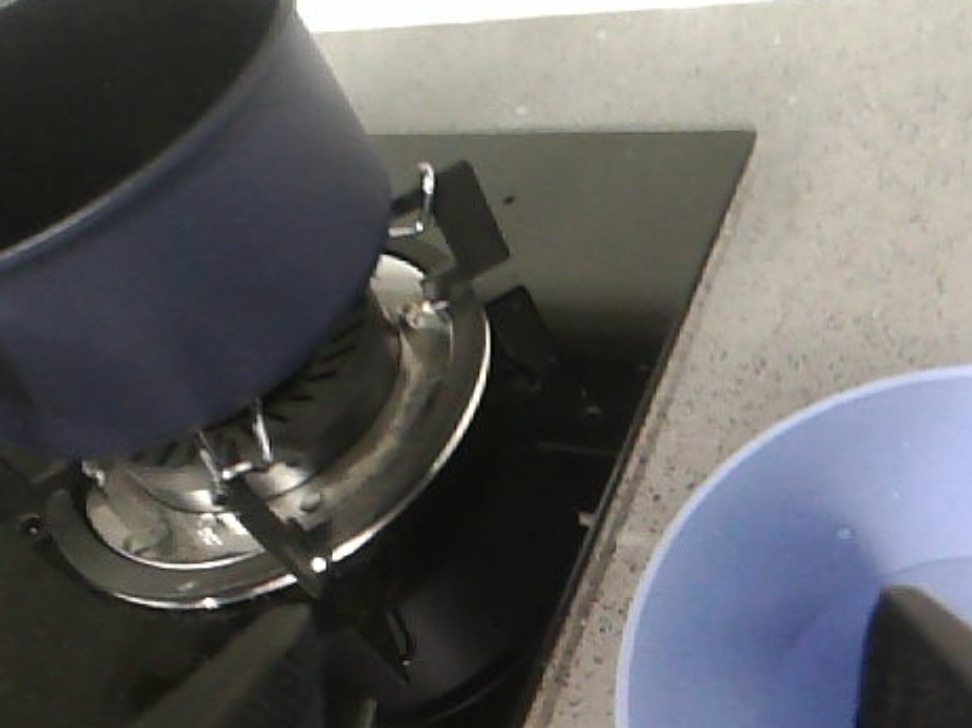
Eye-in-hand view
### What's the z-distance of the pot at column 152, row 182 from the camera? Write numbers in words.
two hundred fifty-six millimetres

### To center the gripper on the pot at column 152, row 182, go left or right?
left

